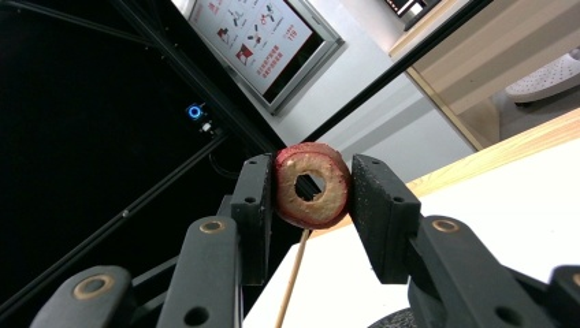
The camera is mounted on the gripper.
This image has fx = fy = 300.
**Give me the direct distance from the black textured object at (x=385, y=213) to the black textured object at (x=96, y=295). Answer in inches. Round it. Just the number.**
3

